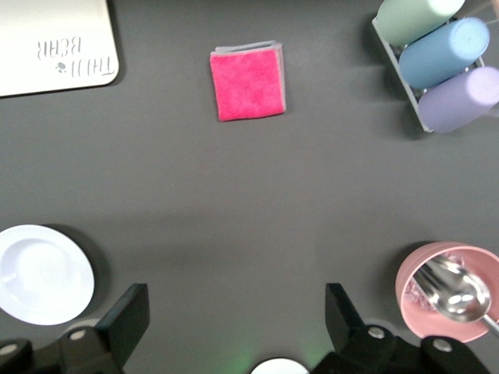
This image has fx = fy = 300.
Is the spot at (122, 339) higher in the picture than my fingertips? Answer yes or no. no
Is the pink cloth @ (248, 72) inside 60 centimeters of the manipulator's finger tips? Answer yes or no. yes
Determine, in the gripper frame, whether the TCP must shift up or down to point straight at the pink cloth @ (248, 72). up
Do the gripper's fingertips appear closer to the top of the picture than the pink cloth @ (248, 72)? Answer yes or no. no
